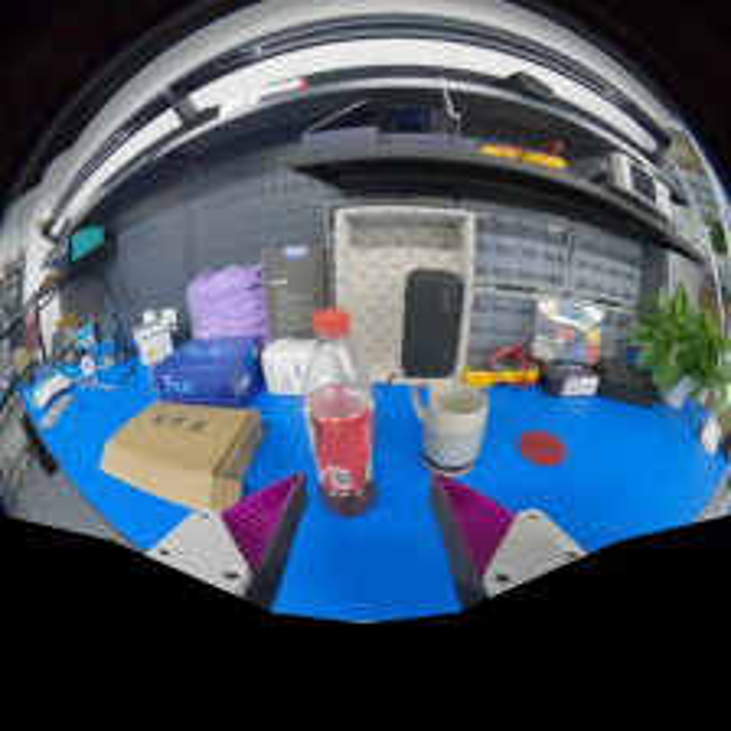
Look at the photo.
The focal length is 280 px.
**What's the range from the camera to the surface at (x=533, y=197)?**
572 mm

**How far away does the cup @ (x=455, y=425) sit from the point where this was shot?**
318 mm

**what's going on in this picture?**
a gripper with purple ribbed fingers is facing a blue table with a red-capped drink bottle, a mug, some boxes and a plant on it.

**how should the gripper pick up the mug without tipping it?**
grip it gently by the sides and keep it upright

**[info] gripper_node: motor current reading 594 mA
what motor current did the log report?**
594 mA

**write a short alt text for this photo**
a wide fisheye view of a cluttered blue workbench, seen from behind a two-fingered gripper.

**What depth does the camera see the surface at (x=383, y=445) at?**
420 mm

